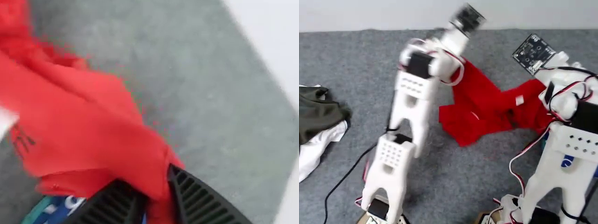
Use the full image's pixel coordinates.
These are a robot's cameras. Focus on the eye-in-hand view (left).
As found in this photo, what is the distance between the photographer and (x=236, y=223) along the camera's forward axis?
91 millimetres

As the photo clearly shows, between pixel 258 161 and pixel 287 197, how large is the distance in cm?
9.8

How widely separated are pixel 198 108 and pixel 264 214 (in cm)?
24.5

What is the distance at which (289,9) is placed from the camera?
418mm

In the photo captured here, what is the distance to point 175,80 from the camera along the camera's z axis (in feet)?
1.343

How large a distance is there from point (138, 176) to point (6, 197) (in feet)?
0.715

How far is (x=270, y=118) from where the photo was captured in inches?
21.27

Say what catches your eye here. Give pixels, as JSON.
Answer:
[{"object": "blue garment", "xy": [54, 219]}]

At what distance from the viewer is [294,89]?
1.792ft

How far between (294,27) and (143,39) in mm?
227

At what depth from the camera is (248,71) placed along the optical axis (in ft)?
1.650

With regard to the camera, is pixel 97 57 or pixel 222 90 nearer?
pixel 97 57

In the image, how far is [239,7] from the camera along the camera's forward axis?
1.512 ft

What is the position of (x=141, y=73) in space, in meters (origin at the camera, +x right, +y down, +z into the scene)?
(-0.009, -0.046, 0.379)

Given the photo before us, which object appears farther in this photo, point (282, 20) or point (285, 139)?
point (285, 139)

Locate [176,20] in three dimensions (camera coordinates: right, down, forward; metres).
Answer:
(0.035, -0.121, 0.410)

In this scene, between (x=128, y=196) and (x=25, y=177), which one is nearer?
(x=128, y=196)

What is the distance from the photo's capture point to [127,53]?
0.367 metres
